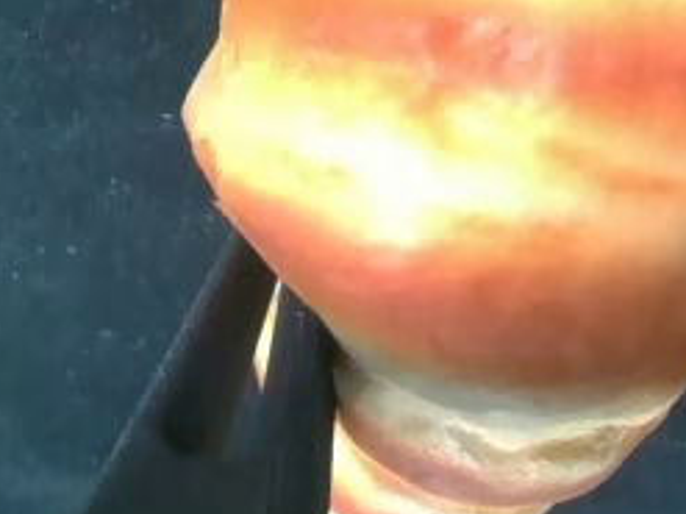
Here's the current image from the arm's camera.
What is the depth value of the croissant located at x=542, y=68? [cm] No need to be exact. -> 7 centimeters
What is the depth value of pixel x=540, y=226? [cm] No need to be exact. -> 8 centimeters
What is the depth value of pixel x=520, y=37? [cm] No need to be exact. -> 7 centimeters
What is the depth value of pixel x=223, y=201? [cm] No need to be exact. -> 9 centimeters
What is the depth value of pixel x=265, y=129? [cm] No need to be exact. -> 9 centimeters
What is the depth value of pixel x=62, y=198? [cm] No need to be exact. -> 14 centimeters
